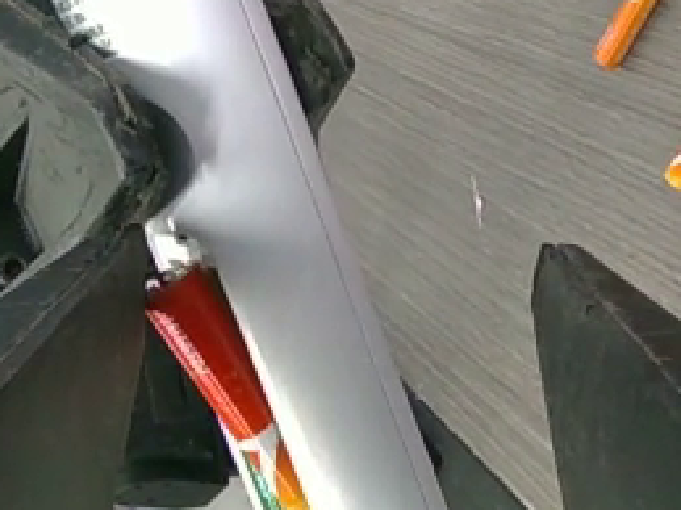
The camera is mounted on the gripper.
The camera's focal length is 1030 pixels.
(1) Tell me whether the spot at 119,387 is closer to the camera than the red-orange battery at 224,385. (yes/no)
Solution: yes
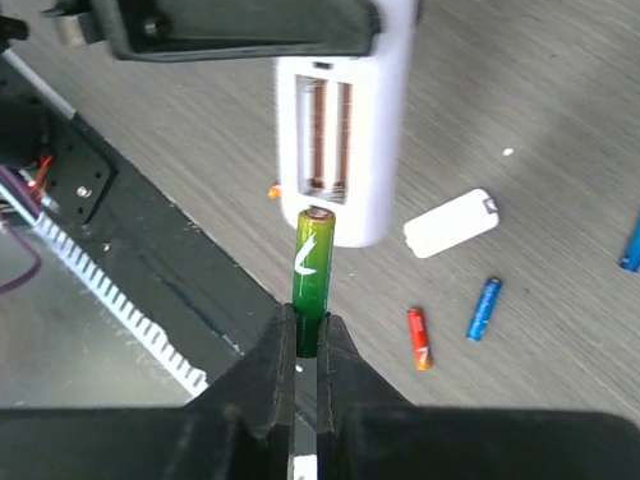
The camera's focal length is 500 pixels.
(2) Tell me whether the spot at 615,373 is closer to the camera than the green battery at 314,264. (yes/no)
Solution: no
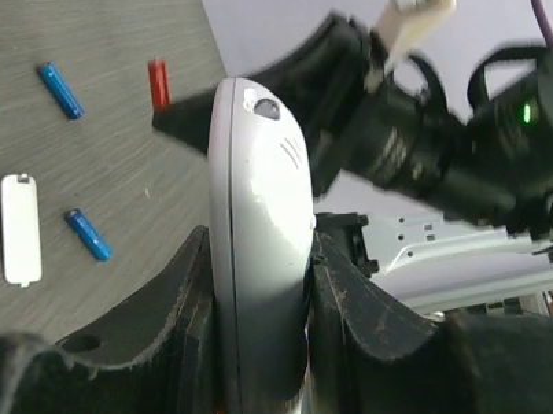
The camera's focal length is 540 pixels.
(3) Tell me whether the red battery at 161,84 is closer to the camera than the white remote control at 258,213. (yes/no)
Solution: no
